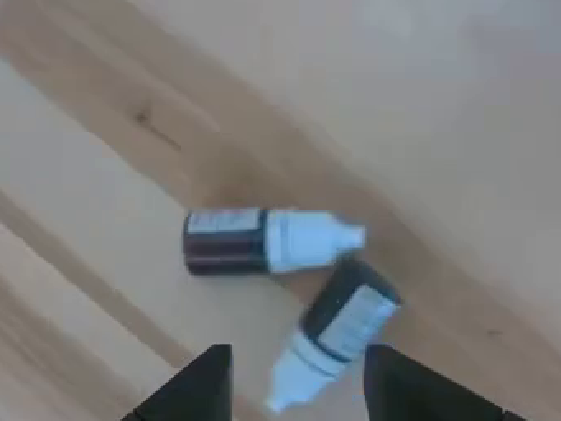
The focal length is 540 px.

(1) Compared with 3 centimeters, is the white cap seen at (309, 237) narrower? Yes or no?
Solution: yes
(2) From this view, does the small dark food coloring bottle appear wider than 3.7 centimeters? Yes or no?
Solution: no
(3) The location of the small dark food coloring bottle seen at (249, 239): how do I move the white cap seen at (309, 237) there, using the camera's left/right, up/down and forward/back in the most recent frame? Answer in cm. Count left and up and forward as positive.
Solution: +1.6, +0.0, +0.0
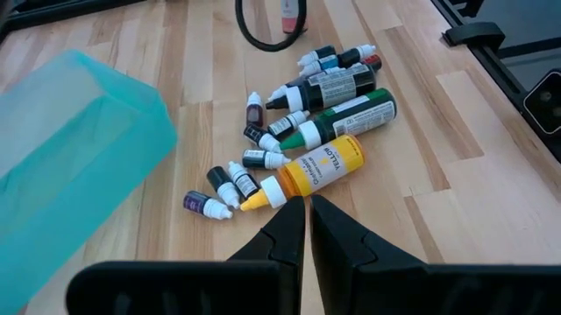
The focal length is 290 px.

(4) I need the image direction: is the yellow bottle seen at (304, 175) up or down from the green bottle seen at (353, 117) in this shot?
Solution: down
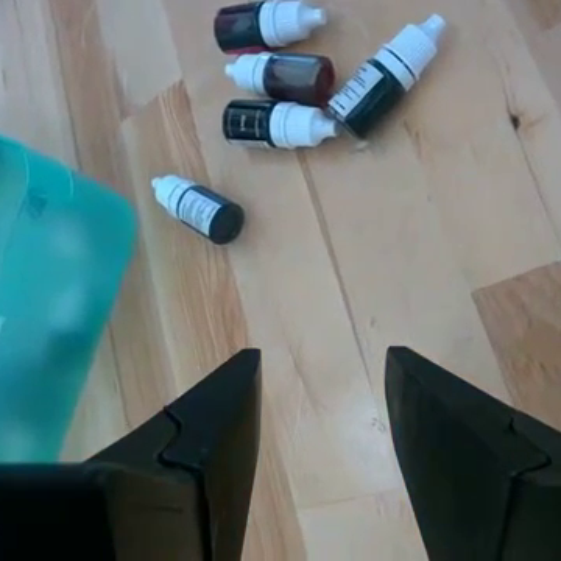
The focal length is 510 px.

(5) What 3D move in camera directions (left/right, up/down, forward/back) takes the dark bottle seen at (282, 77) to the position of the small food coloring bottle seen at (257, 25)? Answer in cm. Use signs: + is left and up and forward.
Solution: +1.0, +2.6, +1.0
